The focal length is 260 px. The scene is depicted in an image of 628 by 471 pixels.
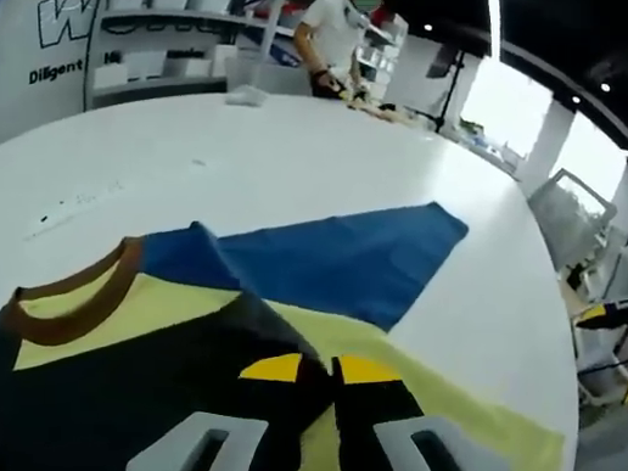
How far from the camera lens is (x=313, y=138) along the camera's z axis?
21.81 inches

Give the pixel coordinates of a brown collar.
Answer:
(74, 307)

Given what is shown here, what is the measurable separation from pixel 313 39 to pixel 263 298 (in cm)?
155.2

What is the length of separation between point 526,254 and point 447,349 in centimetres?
37.3

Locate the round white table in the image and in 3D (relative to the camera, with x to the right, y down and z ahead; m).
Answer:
[295, 167], at (-0.029, -0.105, 0.388)

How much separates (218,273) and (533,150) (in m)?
5.777

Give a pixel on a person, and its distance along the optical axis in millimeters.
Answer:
[336,34], 1164 millimeters

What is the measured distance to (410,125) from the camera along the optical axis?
1.328 m

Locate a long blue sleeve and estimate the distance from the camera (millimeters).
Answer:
[341,258], 236 millimeters

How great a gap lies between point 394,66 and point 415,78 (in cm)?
60.7

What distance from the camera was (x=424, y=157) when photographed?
2.356 ft

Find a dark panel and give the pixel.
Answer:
[111,398]

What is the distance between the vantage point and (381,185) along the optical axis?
418 millimetres

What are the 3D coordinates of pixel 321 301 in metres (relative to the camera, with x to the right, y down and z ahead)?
(0.006, 0.049, 0.189)

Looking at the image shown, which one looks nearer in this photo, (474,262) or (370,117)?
(474,262)

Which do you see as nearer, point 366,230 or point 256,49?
point 366,230

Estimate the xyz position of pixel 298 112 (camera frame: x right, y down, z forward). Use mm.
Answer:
(-51, -398, 771)

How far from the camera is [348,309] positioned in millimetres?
189

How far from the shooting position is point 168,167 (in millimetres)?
303

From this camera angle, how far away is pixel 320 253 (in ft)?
0.772

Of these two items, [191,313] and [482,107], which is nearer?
[191,313]

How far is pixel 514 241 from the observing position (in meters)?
0.411
